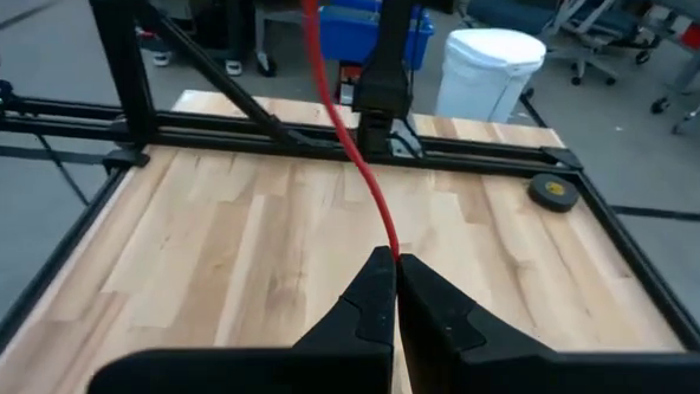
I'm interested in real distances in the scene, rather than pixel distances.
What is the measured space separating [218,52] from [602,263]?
2358 mm

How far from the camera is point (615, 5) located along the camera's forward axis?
2957 millimetres

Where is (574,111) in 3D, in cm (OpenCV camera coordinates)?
(158.5, -60.3, 265.6)

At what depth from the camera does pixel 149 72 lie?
7.535 ft

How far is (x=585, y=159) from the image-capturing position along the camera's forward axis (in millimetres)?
2205

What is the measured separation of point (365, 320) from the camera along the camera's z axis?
0.066 metres

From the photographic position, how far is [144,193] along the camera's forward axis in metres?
0.528

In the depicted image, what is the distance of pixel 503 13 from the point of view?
7.657 feet

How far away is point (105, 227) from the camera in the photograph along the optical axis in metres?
0.475

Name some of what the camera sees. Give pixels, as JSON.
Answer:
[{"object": "cord", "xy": [355, 155]}]

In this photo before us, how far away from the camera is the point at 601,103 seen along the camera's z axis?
2.808 meters

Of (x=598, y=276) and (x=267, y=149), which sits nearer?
(x=598, y=276)

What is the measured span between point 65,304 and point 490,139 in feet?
2.280

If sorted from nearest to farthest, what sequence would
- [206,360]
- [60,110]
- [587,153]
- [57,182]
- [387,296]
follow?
1. [206,360]
2. [387,296]
3. [60,110]
4. [57,182]
5. [587,153]

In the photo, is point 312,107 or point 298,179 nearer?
point 298,179

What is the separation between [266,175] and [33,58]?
8.220 ft

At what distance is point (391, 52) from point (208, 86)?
1956mm

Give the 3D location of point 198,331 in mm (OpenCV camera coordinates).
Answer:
(-154, 137, 389)
